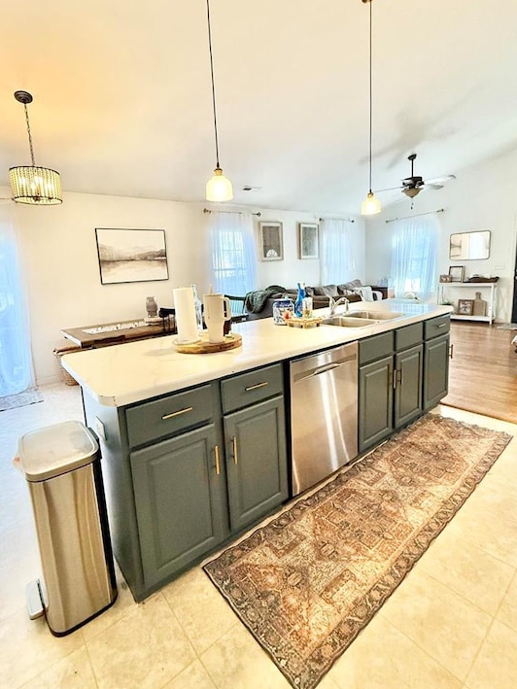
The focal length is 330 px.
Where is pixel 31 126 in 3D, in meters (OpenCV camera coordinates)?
(-2.03, -1.95, 2.70)

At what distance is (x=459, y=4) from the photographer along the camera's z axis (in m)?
2.49

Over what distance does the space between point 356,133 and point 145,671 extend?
515 centimetres

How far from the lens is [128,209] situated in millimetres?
4509

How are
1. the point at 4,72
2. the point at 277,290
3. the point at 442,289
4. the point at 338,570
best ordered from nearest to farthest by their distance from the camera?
1. the point at 338,570
2. the point at 4,72
3. the point at 277,290
4. the point at 442,289

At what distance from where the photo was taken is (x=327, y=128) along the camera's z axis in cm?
390

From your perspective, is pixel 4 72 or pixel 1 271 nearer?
pixel 4 72

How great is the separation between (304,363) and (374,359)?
2.26 ft

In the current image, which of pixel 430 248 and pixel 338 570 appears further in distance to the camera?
pixel 430 248

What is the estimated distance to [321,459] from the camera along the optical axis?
6.69 feet

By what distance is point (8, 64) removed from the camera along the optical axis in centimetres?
202

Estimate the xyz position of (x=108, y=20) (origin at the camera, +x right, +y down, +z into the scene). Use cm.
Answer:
(-96, -207, 191)

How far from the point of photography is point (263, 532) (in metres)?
1.77

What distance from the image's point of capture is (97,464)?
51.6 inches

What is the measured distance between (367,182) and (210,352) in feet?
19.0

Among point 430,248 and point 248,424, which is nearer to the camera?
point 248,424

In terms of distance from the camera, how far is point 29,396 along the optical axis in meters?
3.72

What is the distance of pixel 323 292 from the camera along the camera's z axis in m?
6.79

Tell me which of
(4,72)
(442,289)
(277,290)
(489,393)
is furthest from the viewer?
(442,289)

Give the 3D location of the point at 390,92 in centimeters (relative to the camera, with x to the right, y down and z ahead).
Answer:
(139, -269, 342)

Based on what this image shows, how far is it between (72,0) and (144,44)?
52 cm

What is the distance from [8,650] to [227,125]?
4.08 meters

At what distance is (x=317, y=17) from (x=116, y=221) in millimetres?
3294
